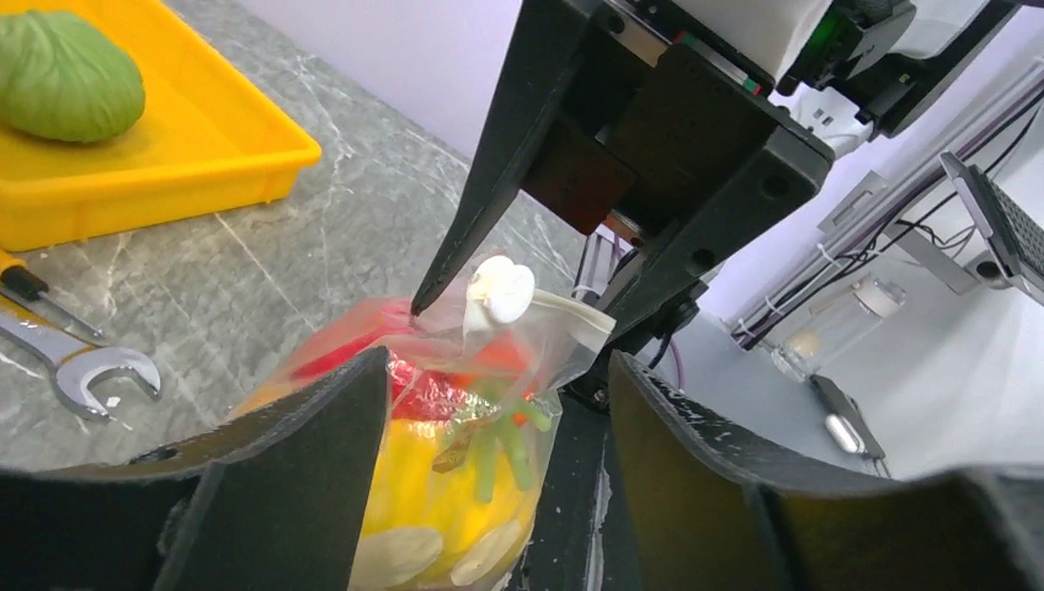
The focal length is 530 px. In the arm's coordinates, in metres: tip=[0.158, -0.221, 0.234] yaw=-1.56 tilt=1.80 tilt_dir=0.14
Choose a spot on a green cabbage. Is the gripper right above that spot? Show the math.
Green cabbage: pixel (70, 76)
Where the gripper would land: below the picture
Offset right in the picture ≈ -0.275 m
Offset up in the picture ≈ 0.275 m
Picture right, in the arm's axes = (cos(yaw), sin(yaw)) = (cos(-1.56), sin(-1.56)) = (0.011, -1.000)
Picture up, in the arm's axes = (-sin(yaw), cos(yaw)) = (1.000, 0.011)
Move = offset right · picture right + offset up · picture up = -0.275 · (0.011, -1.000) + 0.275 · (1.000, 0.011) = (0.272, 0.278) m
Goal = tip + move = (0.158, -0.221) + (0.272, 0.278) = (0.430, 0.057) m
Length of the move = √(0.272² + 0.278²) = 0.389 m
Lined up (within 0.02 m)? 0.389 ≥ 0.02, so no
